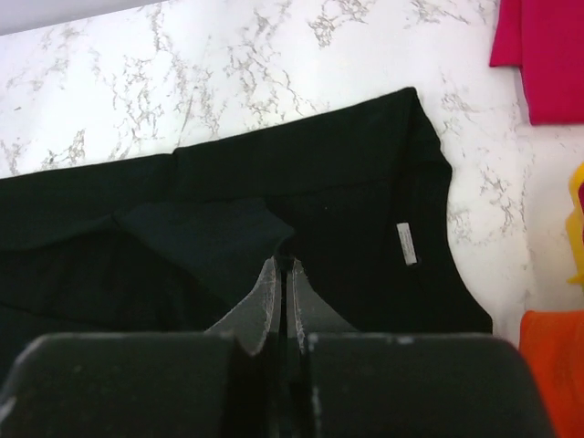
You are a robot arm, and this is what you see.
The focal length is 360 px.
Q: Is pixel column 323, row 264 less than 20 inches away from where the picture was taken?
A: Yes
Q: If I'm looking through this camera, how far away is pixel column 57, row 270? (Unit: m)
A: Approximately 0.354 metres
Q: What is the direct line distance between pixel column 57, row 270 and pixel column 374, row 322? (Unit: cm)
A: Approximately 31.1 centimetres
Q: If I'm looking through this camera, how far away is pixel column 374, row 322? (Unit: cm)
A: Approximately 25.3 centimetres
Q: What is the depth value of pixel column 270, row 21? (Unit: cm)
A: Approximately 42.5 centimetres
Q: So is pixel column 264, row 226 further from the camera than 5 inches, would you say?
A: Yes
